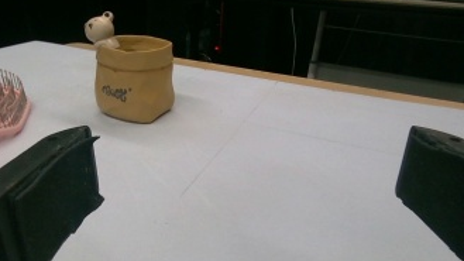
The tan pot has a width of 8 cm.
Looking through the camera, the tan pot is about 30 cm away.
